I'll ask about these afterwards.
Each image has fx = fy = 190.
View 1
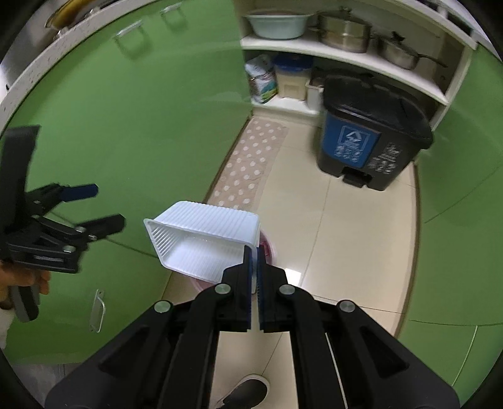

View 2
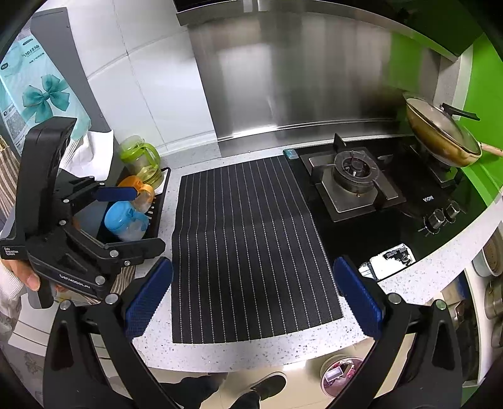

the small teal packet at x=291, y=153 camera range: 530 millimetres
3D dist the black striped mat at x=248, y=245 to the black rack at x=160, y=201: 279 millimetres
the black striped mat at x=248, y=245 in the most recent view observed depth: 376 millimetres
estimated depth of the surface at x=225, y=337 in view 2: 267 millimetres
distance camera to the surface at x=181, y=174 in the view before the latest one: 579 millimetres
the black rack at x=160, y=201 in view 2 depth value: 484 millimetres
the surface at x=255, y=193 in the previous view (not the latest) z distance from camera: 810 millimetres
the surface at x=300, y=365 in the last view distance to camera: 224 millimetres
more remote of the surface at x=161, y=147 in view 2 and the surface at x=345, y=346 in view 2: the surface at x=161, y=147 in view 2
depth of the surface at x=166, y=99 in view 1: 399 millimetres
